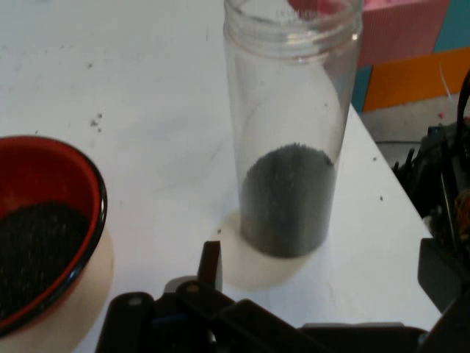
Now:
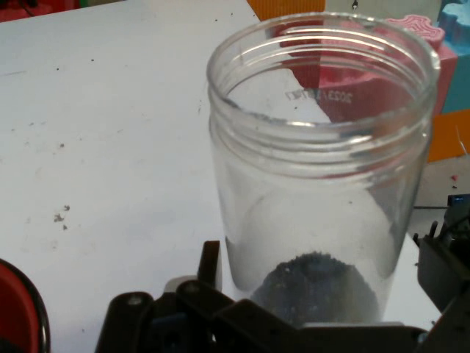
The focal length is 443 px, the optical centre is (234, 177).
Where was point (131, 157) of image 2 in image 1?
[150, 76]
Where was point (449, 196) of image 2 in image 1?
[429, 128]
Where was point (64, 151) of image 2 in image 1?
[94, 69]
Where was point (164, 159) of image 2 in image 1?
[178, 78]
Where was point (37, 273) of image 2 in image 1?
hidden
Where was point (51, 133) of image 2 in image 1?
[80, 54]
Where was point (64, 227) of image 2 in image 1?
[99, 130]
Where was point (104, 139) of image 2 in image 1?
[126, 60]
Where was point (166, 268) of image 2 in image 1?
[183, 162]
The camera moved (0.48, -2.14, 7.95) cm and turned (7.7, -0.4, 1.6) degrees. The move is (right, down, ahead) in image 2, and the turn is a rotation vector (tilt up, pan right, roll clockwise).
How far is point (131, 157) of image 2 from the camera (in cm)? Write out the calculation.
Same point in image 1: (150, 76)
Lens distortion: small
Corrected for the turn = (150, 76) rotated by (-7.7, 0.4, -1.6) degrees = (153, 139)
Disparity in x = 153 - 131 = 22 px
Pixels from centre = 153 - 234 = -81 px
Depth = (focal length × move right - pixels from centre × move ahead) / disparity = (443 × 0.48 - (-81) × 7.95) / 22 = (212.64 - (-643.95)) / 22 = 856.59 / 22 = 38.9 cm
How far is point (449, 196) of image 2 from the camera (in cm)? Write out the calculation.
Same point in image 1: (429, 128)
Lens distortion: small
Corrected for the turn = (429, 128) rotated by (-7.7, 0.4, -1.6) degrees = (431, 182)
Disparity in x = 431 - 449 = -18 px
Pixels from centre = 431 - 234 = 197 px
Depth = (focal length × move right - pixels from centre × move ahead) / disparity = (443 × 0.48 - 197 × 7.95) / (-18) = (212.64 - 1566.15) / (-18) = -1353.51 / (-18) = 75.2 cm
